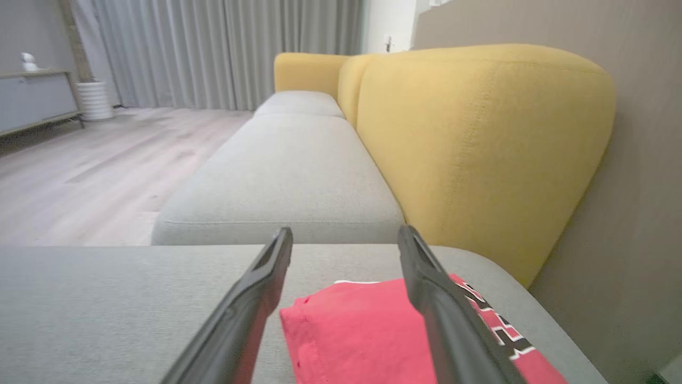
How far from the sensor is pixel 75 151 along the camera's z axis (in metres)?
1.779

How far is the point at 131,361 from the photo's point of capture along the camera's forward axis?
0.739 ft

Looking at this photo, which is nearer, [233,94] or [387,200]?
[387,200]

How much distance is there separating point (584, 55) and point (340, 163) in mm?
585

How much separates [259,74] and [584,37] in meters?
3.372

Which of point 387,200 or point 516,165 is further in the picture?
point 387,200

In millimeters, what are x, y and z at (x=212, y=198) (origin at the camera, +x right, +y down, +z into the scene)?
(-277, -31, 563)

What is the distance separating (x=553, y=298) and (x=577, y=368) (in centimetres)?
39.2

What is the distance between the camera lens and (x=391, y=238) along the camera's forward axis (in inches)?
22.62

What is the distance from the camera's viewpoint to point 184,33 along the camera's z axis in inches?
114.58

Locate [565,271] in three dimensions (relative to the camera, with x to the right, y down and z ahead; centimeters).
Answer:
(48.6, 12.6, 55.4)

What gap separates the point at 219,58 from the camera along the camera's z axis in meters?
3.071

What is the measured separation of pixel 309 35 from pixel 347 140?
2.745 metres

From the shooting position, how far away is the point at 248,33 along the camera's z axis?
2976 mm

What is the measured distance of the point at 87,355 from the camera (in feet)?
0.740

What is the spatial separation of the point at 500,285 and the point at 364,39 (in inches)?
130.73

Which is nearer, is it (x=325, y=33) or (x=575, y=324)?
(x=575, y=324)

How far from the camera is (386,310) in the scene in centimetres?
22.4

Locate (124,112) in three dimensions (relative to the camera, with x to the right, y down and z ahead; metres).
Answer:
(-2.544, -1.187, 2.997)

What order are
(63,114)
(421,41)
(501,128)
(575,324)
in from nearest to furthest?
(501,128)
(575,324)
(421,41)
(63,114)

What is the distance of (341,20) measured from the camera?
2.993m

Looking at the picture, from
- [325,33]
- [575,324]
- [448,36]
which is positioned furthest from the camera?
[325,33]

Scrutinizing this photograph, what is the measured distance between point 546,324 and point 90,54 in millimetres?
4167
